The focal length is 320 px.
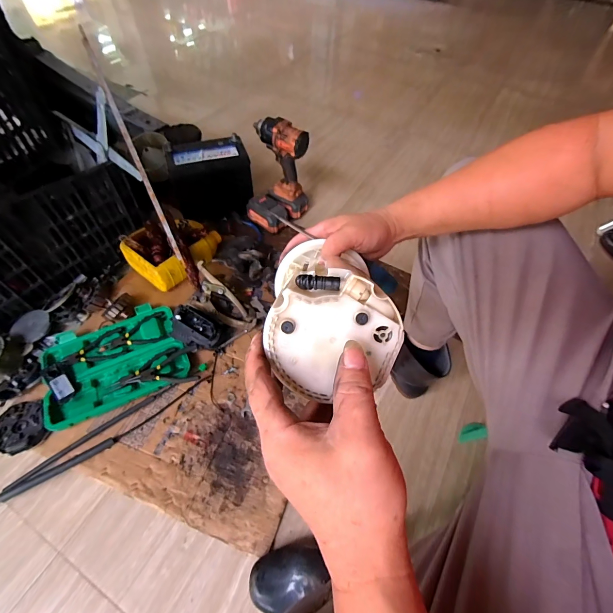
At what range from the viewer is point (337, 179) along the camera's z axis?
1.248 meters

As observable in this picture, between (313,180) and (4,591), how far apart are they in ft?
4.305

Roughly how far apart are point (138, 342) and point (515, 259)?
31.15 inches

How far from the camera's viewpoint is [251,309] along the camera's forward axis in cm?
82.2

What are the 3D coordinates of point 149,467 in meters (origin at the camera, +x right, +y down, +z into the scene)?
(-0.319, 0.328, 0.653)

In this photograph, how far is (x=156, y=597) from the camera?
1.809 feet

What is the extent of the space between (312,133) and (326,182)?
0.342 meters

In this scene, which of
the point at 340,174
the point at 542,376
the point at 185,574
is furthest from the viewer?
the point at 340,174

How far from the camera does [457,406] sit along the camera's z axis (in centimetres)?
74.1

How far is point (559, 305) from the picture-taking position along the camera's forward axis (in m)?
0.375

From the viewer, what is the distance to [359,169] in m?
1.292

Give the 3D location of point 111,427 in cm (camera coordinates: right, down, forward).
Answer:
(-41.9, 26.0, 69.0)

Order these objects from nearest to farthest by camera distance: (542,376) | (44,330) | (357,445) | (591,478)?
1. (357,445)
2. (591,478)
3. (542,376)
4. (44,330)

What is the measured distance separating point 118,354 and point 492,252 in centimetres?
80.2

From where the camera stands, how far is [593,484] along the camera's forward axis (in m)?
0.279

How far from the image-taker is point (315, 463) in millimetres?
169

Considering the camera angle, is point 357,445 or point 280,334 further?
point 280,334

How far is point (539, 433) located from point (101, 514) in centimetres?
75.5

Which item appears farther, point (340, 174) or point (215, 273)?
point (340, 174)

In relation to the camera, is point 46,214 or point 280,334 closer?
point 280,334

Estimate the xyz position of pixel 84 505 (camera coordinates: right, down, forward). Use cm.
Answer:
(-43.6, 39.1, 63.2)

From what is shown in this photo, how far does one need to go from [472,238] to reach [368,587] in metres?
0.389

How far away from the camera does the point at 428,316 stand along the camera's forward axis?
57.0 centimetres
